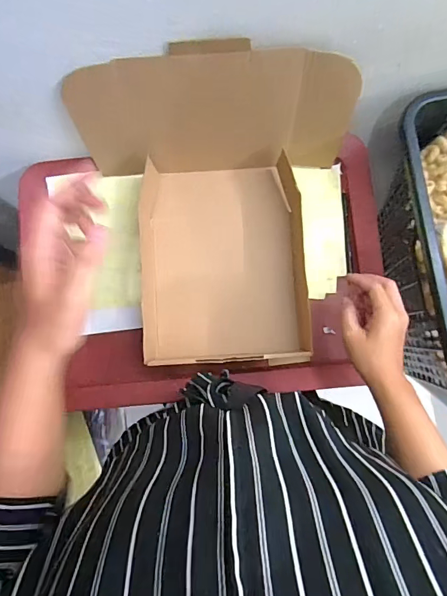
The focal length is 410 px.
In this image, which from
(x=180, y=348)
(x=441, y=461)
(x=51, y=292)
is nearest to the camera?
(x=51, y=292)

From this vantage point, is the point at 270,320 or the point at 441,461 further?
the point at 270,320

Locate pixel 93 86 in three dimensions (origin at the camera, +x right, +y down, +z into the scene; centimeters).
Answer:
(-14.2, -23.3, 45.3)

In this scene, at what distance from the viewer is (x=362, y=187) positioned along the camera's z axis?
0.610 m

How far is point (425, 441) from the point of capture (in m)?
0.385

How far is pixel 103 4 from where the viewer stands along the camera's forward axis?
32.99 inches

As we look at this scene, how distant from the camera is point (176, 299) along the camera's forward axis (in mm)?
604

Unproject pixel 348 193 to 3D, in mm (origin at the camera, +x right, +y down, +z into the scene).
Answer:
(186, -156, 615)

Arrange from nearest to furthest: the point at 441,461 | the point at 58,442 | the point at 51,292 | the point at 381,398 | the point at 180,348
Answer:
1. the point at 51,292
2. the point at 58,442
3. the point at 441,461
4. the point at 381,398
5. the point at 180,348

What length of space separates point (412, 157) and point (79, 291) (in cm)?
41.1

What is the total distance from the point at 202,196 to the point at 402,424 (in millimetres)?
405

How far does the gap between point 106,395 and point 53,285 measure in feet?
1.212

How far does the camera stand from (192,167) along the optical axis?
1.999 feet

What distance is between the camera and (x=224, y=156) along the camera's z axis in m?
0.595

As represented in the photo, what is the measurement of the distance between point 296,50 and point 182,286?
1.082 feet

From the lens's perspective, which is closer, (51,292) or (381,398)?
(51,292)

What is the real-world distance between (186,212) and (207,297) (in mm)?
130

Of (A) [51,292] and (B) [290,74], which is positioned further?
(B) [290,74]

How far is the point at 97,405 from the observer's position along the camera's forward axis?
59.2 centimetres

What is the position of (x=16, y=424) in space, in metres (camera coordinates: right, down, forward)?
(-0.139, 0.085, 0.277)

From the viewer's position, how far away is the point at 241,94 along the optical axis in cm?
48.9

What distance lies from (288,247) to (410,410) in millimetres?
284

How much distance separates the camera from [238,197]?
2.009 feet
